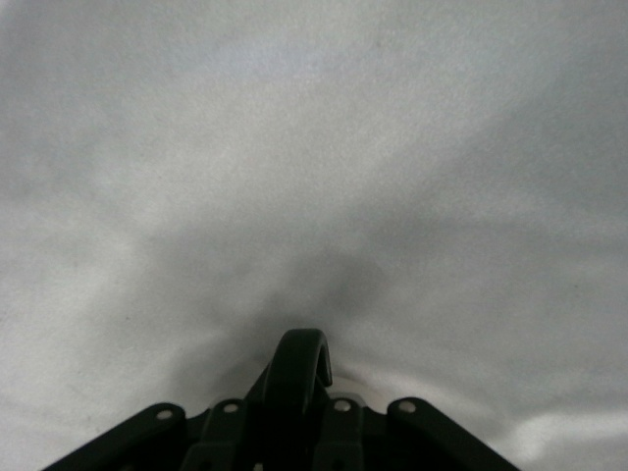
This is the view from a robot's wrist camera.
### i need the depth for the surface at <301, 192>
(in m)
About 0.171 m.

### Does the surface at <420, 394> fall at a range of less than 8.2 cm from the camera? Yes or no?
No.

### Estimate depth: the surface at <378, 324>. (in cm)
About 18.0 cm.

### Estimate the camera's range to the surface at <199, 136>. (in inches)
About 6.7 in.

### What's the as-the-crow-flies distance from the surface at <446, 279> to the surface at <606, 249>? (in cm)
About 6.6 cm.

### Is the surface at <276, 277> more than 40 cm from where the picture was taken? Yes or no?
No.

